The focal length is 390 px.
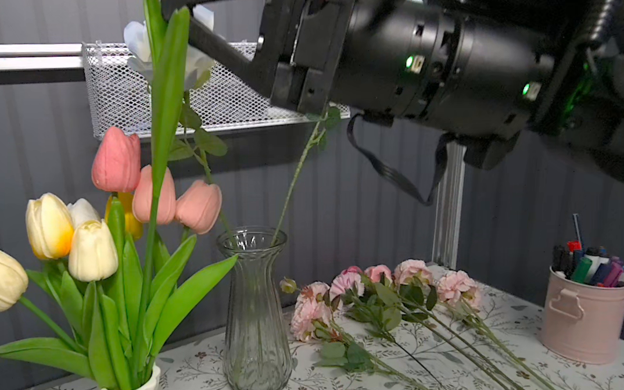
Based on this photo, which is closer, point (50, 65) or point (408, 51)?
point (408, 51)

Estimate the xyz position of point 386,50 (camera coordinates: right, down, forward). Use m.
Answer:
(0.034, -0.066, 0.210)

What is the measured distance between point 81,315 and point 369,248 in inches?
28.23

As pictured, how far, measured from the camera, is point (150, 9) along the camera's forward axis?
0.223 m

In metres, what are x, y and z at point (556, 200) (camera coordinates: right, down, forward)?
(0.444, 0.015, 0.851)

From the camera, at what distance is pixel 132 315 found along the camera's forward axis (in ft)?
0.948

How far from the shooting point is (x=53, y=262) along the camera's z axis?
26.0 cm

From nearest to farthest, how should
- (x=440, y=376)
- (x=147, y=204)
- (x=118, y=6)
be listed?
(x=147, y=204), (x=118, y=6), (x=440, y=376)

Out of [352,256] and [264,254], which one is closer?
[264,254]

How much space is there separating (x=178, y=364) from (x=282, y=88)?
53.8 cm

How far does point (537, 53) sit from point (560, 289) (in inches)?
21.39

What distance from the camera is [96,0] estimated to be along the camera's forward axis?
52.1cm

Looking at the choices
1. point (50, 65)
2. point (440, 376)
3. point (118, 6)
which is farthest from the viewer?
point (440, 376)

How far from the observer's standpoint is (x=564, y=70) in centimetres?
21.2

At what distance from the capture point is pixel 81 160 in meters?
0.533

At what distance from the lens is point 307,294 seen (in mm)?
700

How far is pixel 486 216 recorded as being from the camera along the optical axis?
968mm

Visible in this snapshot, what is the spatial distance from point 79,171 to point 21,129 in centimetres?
9.2

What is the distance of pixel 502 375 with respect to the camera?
2.029 ft

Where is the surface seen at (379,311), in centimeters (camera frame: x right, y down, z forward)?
(11.0, 19.4, 71.4)

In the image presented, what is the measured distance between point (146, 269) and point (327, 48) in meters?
0.214

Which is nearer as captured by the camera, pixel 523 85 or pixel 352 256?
pixel 523 85

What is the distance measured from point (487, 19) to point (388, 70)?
0.055 meters
